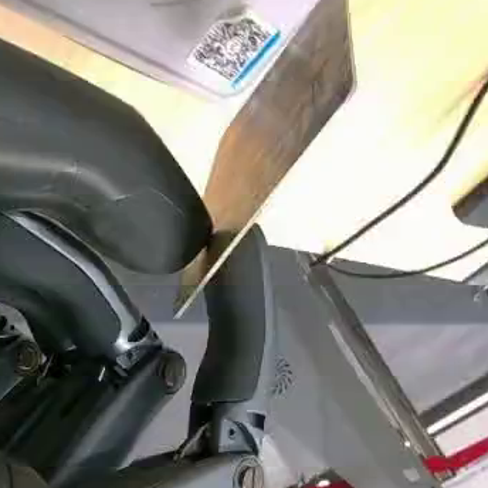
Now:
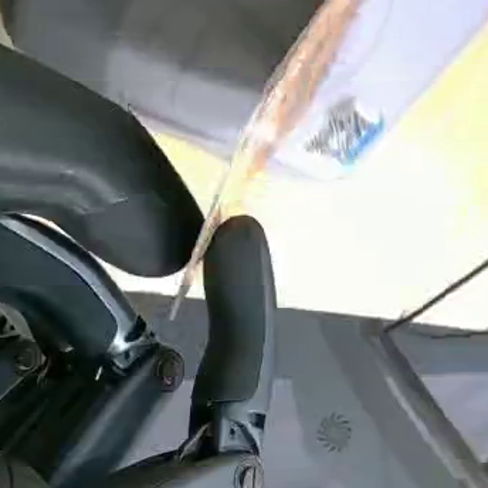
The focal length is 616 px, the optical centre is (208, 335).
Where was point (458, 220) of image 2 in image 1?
[378, 154]
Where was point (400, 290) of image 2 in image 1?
[322, 223]
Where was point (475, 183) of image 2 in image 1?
[393, 116]
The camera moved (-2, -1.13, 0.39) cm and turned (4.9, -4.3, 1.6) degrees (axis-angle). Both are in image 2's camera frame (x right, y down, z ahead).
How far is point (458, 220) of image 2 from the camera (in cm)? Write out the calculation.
Same point in image 1: (378, 154)
Lens distortion: small
Corrected for the turn = (378, 154) rotated by (-4.9, 4.3, -1.6) degrees = (420, 201)
Disparity in x = 420 - 458 = -38 px
Pixels from centre = 420 - 208 = 212 px
Depth = (focal length × move right - pixels from centre × move ahead) / disparity = (616 × (-2) - 212 × 0.39) / (-38) = (-1232 - 82.68) / (-38) = -1314.68 / (-38) = 34.6 cm
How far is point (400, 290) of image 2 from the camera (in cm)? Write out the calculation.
Same point in image 1: (322, 223)
Lens distortion: small
Corrected for the turn = (322, 223) rotated by (-4.9, 4.3, -1.6) degrees = (366, 272)
Disparity in x = 366 - 400 = -34 px
Pixels from centre = 366 - 208 = 158 px
Depth = (focal length × move right - pixels from centre × move ahead) / disparity = (616 × (-2) - 158 × 0.39) / (-34) = (-1232 - 61.62) / (-34) = -1293.62 / (-34) = 38.0 cm
